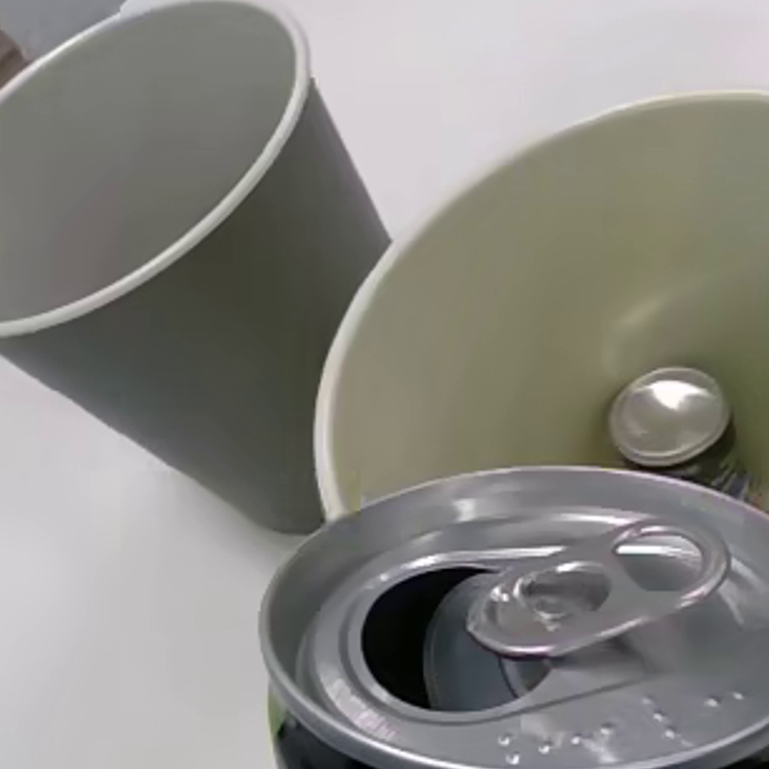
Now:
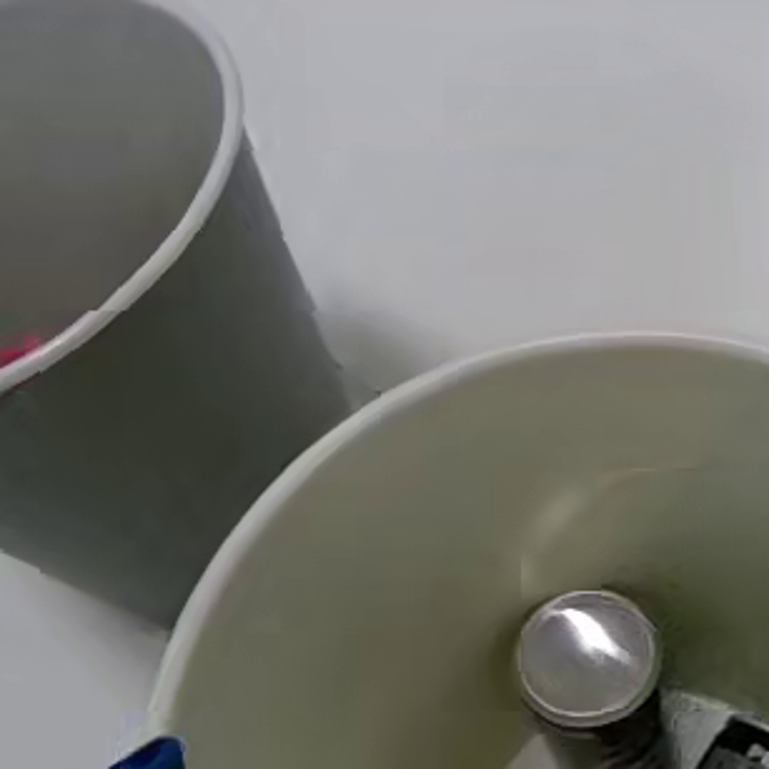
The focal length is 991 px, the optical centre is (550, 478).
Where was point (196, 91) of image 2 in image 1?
[270, 59]
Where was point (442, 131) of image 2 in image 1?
[471, 108]
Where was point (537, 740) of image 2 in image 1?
hidden
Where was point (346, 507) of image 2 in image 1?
[438, 285]
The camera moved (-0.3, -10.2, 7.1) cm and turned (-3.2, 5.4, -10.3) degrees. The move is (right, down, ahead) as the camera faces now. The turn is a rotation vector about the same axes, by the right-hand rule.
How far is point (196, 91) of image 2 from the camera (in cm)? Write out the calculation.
Same point in image 1: (270, 59)
Lens distortion: small
With the camera's turn undone = (270, 59) rotated by (3.2, -5.4, 10.3) degrees = (248, -76)
Shift in y = -76 − 91 = -167 px
Pixels from centre = -76 − 478 = -554 px
Depth = (focal length × move down − pixels from centre × move ahead) / shift = (991 × (-10.2) − (-554) × 7.1) / (-167) = (-10108.2 − (-3933.4)) / (-167) = -6174.8 / (-167) = 37.0 cm
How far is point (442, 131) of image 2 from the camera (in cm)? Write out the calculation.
Same point in image 1: (471, 108)
Lens distortion: small
With the camera's turn undone = (471, 108) rotated by (3.2, -5.4, 10.3) degrees = (449, 23)
Shift in y = 23 − 131 = -108 px
Pixels from centre = 23 − 478 = -455 px
Depth = (focal length × move down − pixels from centre × move ahead) / shift = (991 × (-10.2) − (-455) × 7.1) / (-108) = (-10108.2 − (-3230.5)) / (-108) = -6877.7 / (-108) = 63.7 cm
